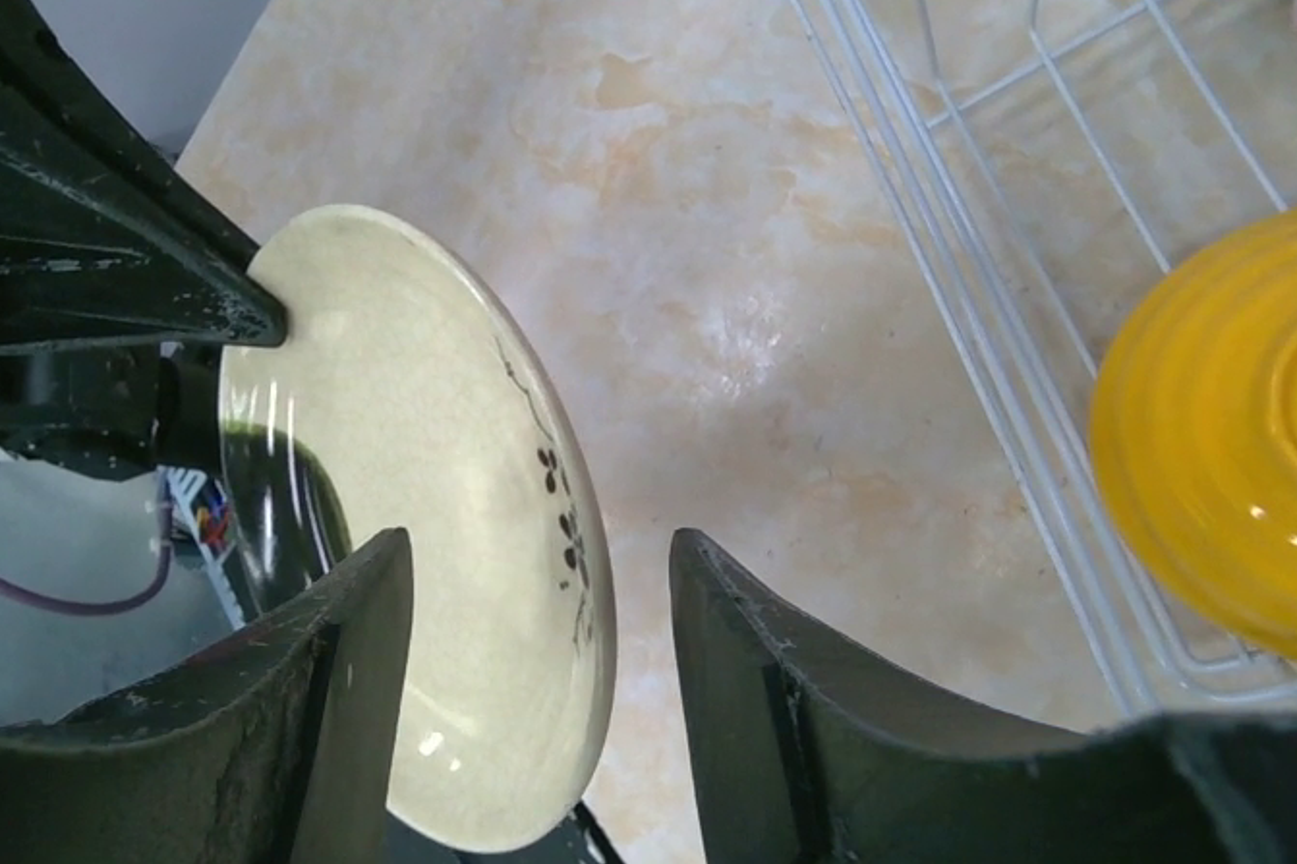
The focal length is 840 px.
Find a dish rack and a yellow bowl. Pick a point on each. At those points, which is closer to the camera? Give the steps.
Dish rack: pixel (1096, 109), depth ≈ 28.5 cm
Yellow bowl: pixel (1238, 395), depth ≈ 19.9 cm
Depths: 19.9 < 28.5
Closer to the camera: yellow bowl
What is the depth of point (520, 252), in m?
0.422
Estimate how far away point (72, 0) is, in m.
0.582
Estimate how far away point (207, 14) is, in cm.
63.8
